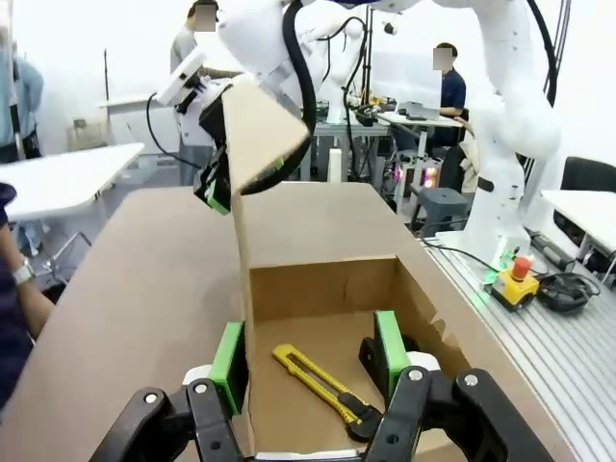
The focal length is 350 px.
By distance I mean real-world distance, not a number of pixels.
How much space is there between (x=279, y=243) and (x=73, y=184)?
658 mm

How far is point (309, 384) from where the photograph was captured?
33.2cm

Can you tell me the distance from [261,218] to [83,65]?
3.792 m

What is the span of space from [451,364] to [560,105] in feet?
9.068

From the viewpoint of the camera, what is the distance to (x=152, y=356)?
1.151ft

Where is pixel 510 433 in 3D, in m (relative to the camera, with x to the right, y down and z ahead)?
(0.051, 0.050, 0.068)

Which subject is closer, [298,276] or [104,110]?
[298,276]

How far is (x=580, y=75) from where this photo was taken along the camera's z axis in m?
1.805

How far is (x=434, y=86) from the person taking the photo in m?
2.022

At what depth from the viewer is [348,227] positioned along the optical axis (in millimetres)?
649

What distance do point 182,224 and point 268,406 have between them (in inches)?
16.52

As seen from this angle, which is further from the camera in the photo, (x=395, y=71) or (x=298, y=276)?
(x=395, y=71)

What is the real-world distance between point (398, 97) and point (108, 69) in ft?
9.933

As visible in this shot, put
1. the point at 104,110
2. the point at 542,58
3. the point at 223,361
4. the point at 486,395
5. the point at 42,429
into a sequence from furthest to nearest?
1. the point at 104,110
2. the point at 542,58
3. the point at 42,429
4. the point at 223,361
5. the point at 486,395

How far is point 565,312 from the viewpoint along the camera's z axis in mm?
618

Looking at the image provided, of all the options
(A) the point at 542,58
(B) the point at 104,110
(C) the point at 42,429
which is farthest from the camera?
(B) the point at 104,110

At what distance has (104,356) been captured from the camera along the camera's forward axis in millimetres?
340

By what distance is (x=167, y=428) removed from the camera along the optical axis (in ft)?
0.296

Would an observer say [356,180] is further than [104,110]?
No

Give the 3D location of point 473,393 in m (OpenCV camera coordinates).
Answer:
(0.047, 0.045, 0.086)

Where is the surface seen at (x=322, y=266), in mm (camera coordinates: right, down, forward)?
(16, 34, 391)

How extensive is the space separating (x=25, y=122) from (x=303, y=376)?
8.140ft

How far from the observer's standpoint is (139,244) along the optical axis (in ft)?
1.821
